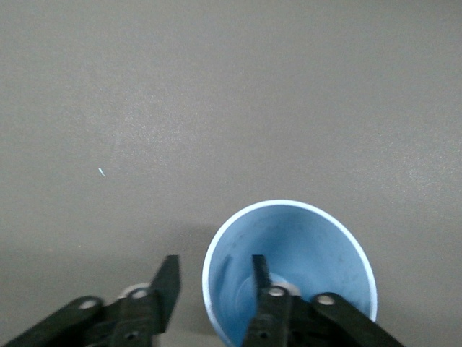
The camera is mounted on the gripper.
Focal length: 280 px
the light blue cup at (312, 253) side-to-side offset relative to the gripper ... Right 5.7 cm
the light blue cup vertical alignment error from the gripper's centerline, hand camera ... Up 1.7 cm
